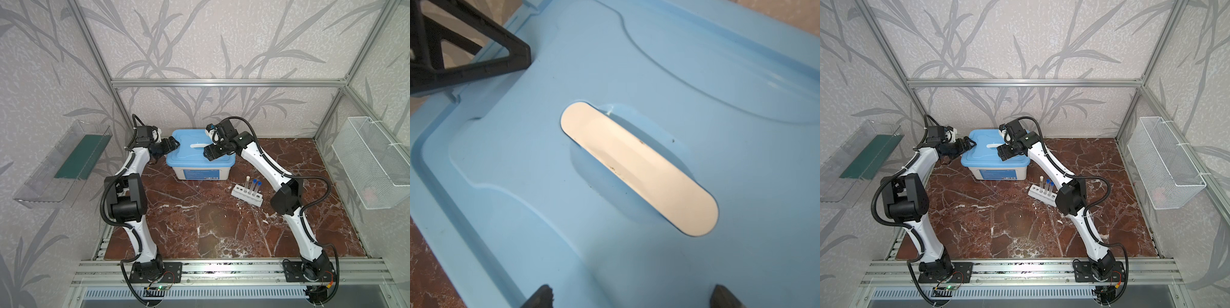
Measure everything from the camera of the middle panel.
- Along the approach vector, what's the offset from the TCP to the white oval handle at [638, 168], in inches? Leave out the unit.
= 1.7
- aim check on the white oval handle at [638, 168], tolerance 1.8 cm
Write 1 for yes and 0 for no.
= 0
